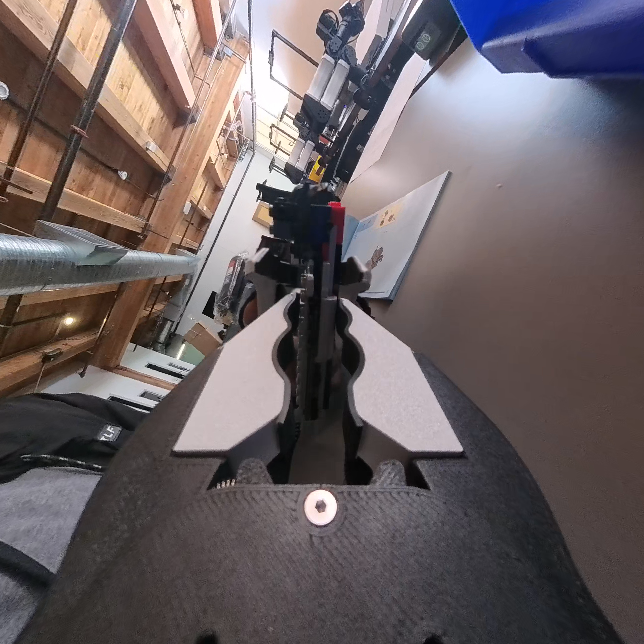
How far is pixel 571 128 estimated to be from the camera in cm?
14.4

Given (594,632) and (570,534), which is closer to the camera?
(594,632)

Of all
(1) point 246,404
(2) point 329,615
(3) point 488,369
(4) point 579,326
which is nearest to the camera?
(2) point 329,615

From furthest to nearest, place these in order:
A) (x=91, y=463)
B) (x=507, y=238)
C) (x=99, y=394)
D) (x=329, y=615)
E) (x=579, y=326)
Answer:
(x=99, y=394), (x=91, y=463), (x=507, y=238), (x=579, y=326), (x=329, y=615)

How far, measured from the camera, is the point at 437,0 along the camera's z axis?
0.371m

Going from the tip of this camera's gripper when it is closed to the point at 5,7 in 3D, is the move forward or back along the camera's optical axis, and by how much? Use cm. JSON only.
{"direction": "forward", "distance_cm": 170.0}

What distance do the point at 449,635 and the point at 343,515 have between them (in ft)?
0.066

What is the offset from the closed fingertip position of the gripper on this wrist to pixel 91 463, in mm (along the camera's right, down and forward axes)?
(-237, 161, 126)

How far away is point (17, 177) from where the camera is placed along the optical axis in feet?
7.824

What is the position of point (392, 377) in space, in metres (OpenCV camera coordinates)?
(0.022, 0.017, 0.085)

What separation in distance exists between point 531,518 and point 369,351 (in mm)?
56

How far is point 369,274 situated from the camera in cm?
15.2

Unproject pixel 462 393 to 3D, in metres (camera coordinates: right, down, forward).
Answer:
(0.041, 0.021, 0.080)

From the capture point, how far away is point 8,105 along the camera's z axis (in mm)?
2378

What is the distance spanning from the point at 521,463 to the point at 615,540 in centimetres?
4.7

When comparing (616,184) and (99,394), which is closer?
(616,184)

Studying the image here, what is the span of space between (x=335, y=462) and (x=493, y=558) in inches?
7.47

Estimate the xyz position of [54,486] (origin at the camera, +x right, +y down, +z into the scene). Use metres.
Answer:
(-0.239, 0.147, 0.242)

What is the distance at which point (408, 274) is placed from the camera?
234mm

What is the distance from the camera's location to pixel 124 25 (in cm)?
246.5

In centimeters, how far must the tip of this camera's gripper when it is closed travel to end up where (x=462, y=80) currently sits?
32.8

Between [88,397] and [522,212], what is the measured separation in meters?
0.493

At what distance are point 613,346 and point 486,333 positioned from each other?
0.163ft

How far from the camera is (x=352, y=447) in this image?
0.255ft

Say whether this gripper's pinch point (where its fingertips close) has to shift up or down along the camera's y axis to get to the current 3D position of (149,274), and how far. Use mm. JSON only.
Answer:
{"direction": "up", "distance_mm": 773}

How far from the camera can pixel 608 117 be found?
0.419 feet

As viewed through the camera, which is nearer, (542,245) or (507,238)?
(542,245)
